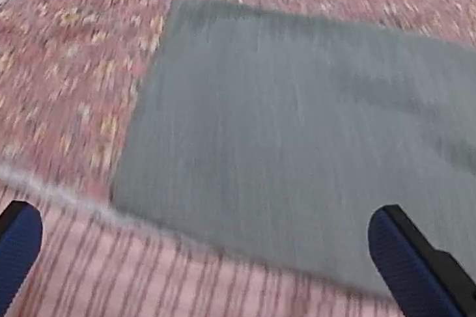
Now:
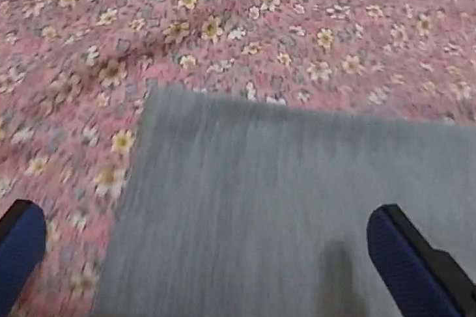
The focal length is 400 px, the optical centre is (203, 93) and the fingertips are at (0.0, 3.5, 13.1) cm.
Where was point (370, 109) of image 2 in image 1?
[321, 13]
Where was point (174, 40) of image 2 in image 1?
out of view
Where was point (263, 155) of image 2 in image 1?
[249, 34]
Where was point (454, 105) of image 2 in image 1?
[384, 16]
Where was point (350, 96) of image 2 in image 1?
[307, 7]
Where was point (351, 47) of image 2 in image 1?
out of view
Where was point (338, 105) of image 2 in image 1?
[298, 11]
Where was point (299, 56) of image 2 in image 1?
out of view
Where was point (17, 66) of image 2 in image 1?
out of view
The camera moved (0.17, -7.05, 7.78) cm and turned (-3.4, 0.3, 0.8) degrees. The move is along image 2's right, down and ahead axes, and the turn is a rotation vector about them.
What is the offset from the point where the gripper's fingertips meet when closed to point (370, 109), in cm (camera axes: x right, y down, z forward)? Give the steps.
Match in image 1: (321, 13)
Lens distortion: large, but it mostly cancels out here
Without the rotation = (321, 13) rotated by (3.4, -0.3, -0.8) degrees = (319, -14)
Disparity in y = -14 − 109 = -123 px
Pixels from centre = -14 − 93 = -107 px
Depth = (focal length × move down − pixels from centre × move ahead) / disparity = (400 × (-7.05) − (-107) × 7.78) / (-123) = (-2820 − (-832.46)) / (-123) = -1987.54 / (-123) = 16.2 cm
Right of the camera ≈ 7.2 cm
Down from the camera ≈ 0.7 cm
From the fingertips = (right, down, depth) − fingertips = (7.2, 0.7, 16.2) − (0.0, 3.5, 13.1) = (7.2, -2.8, 3.1) cm
Would the fingertips close on that exact spot? no
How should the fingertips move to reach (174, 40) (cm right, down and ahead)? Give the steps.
Match in image 1: out of view, so can't triangulate
Depth by eye ≈ 16.7 cm
Right of the camera = (x − centre x) × depth / focal length = (174 − 203) × 16.7 / 400 = -1.2 cm
Down from the camera = (y − centre y) × depth / focal length = (40 − 93) × 16.7 / 400 = -2.2 cm
From the fingertips = (right, down, depth) − fingertips = (-1.2, -2.2, 16.7) − (0.0, 3.5, 13.1) = (-1.2, -5.7, 3.6) cm
Would the fingertips close on that exact spot? no
